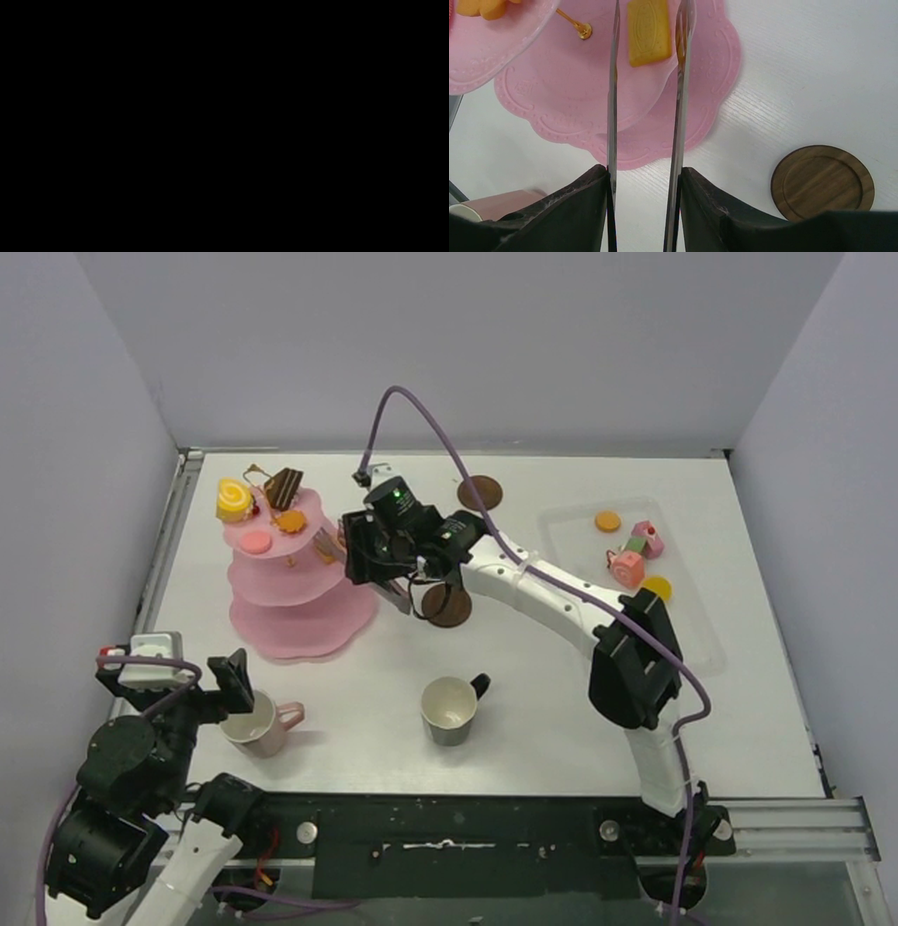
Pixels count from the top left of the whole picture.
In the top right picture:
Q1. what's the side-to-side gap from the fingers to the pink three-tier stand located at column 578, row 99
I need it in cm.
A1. 6.0cm to the left

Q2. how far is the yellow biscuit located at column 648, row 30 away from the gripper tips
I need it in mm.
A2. ~111mm

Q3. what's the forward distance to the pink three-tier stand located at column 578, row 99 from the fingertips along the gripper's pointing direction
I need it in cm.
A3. ~8.8cm

